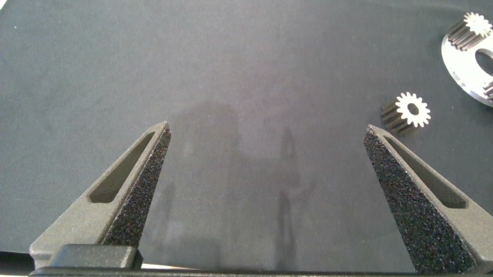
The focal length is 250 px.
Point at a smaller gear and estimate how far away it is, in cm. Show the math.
Location: (406, 116)
Edge pixels: (395, 100), (416, 127)
Apparent span = √((416 - 395)² + (127 - 100)²) = 34 px
Actual span ≈ 3.5 cm
Depth = focal length × actual span / apparent span = 250 × 3.5 / 34 = 25.7 cm
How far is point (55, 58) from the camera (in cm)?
23.5
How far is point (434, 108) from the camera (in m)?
0.308
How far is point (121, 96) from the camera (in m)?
0.234
